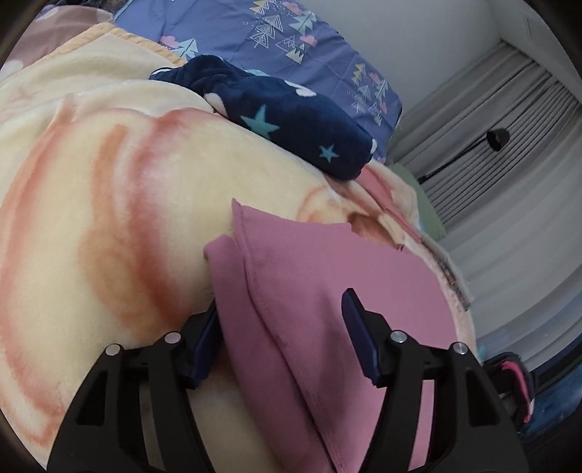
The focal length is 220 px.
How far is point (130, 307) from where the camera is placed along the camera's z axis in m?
0.072

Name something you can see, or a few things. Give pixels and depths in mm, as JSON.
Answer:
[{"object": "pink garment", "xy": [327, 298], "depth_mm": 133}]

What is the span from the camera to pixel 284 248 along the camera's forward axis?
0.139 metres

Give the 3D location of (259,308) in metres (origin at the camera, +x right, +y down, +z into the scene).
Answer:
(-0.014, 0.036, 0.104)

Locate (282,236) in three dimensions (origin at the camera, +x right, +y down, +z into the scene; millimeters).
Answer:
(-4, 1, 145)

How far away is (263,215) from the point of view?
147mm

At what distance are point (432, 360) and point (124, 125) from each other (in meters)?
0.215

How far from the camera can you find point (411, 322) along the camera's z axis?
207 mm

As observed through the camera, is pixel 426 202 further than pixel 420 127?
No

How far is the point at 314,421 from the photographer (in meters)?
0.081

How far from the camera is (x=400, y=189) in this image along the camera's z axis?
29.67 inches

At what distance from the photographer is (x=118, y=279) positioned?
7.4 centimetres

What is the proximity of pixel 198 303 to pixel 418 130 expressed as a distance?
1777 mm

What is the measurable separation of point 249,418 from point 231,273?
0.240 feet

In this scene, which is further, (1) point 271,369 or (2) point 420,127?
(2) point 420,127

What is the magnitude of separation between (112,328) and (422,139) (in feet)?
5.796

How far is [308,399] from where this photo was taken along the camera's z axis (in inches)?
3.37

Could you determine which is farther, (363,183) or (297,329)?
(363,183)
